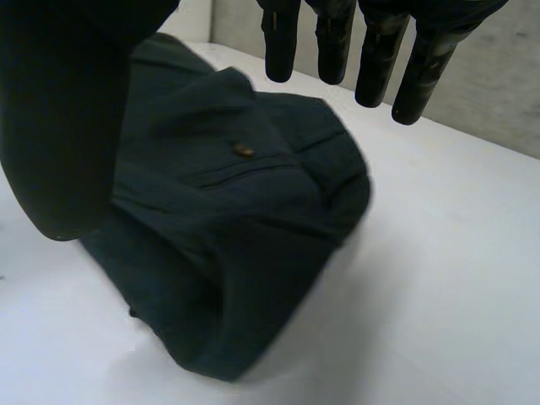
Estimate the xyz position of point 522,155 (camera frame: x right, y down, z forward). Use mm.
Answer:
(428, -74, 551)

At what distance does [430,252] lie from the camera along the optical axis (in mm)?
317

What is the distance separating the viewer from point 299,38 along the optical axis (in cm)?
76.0

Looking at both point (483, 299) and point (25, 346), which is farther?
point (483, 299)

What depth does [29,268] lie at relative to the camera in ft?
0.817

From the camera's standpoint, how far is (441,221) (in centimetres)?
35.6

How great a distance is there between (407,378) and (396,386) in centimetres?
1.1

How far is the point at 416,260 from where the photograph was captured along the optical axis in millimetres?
308

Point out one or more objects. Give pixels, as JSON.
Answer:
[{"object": "shorts", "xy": [228, 245]}]

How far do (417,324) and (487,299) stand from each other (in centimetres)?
8.0

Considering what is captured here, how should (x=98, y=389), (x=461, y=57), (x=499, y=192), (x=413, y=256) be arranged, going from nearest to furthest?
(x=98, y=389) → (x=413, y=256) → (x=499, y=192) → (x=461, y=57)

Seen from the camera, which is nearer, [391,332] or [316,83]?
[391,332]

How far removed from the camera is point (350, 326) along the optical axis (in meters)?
0.245

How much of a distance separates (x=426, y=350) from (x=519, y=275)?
151 mm

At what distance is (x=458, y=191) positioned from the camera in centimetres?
40.9

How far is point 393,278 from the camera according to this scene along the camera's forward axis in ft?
0.942

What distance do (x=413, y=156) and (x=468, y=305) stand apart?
0.801 feet

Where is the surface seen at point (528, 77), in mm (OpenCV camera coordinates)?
(419, -197, 528)
